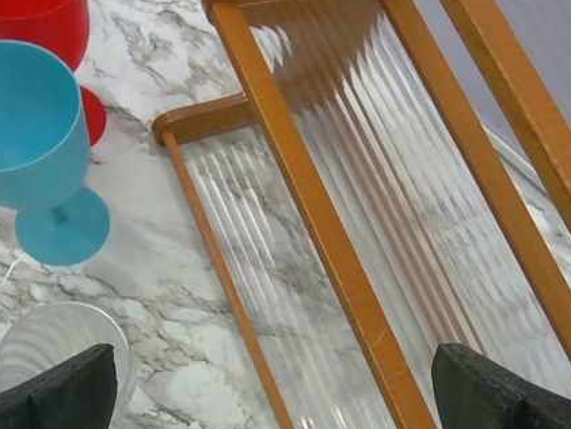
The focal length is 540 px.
Along where the gripper points, the separation between its tips and the blue plastic goblet at 0,102 is 21.4 cm.
Aligning the TCP with the blue plastic goblet at 0,102 requires a shift to the left.
